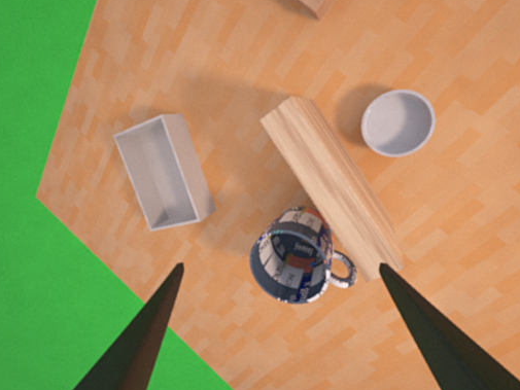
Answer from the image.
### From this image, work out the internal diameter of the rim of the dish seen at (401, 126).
6.0 cm

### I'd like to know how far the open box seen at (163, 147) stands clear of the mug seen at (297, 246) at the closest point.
9.0 cm

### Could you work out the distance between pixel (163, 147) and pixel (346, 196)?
28.9 cm

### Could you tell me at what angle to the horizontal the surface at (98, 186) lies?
0°

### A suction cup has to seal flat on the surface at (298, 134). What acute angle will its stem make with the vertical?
0°

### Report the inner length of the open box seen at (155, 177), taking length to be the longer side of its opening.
13.9 cm

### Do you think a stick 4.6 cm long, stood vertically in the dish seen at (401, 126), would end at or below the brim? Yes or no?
No

